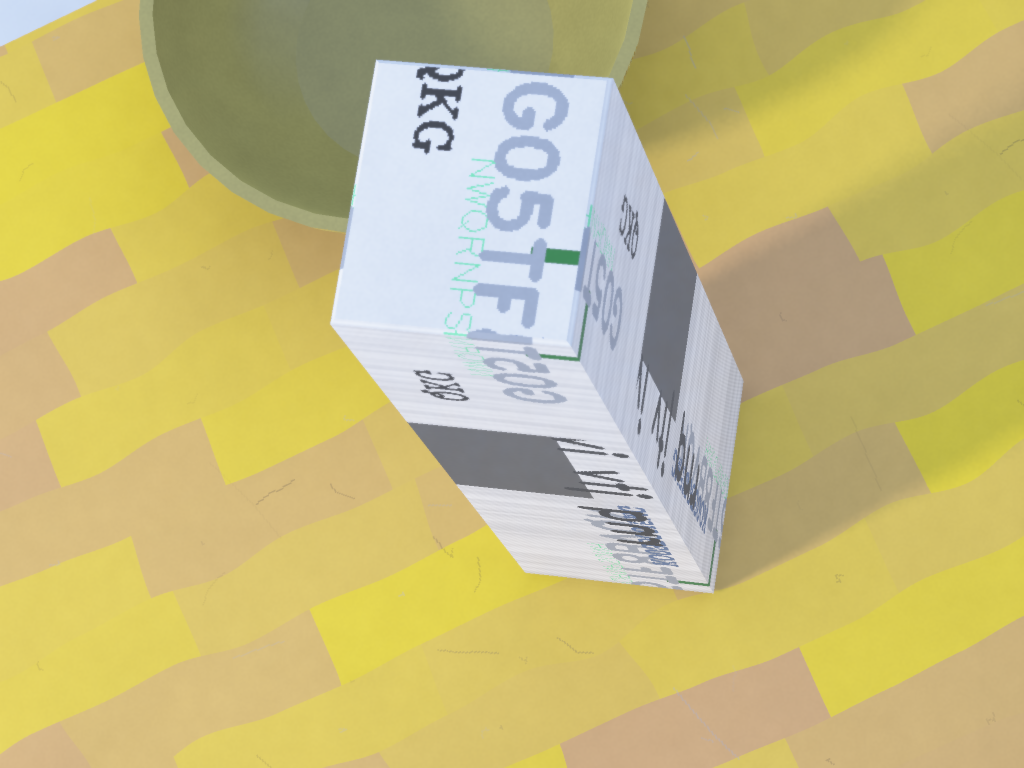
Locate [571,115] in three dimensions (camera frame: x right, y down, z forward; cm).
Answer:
(1.0, -4.3, 55.7)

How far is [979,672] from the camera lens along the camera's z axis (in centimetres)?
69.5

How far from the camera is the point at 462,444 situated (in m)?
0.62

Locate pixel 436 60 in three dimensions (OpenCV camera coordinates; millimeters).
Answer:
(-16, -70, 751)

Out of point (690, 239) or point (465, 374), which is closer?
point (465, 374)

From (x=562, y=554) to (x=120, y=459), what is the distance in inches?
4.21

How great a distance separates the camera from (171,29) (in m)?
0.74

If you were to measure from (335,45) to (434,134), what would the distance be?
0.20 meters

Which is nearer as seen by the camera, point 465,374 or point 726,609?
point 465,374

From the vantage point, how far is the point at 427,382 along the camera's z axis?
1.906 ft

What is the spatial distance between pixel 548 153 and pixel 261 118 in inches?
7.89

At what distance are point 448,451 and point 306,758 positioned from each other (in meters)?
0.12

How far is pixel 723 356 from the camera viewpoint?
2.272 ft

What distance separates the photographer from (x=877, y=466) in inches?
27.99

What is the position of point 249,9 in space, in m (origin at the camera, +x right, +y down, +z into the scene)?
(-0.057, -0.082, 0.754)

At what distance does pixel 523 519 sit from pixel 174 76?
0.13m

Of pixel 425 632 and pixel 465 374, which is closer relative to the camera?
pixel 465 374

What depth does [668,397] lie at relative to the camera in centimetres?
63.6

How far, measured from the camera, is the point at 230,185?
71.5 cm

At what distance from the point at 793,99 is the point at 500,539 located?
12.0 centimetres

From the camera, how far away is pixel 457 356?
0.56m
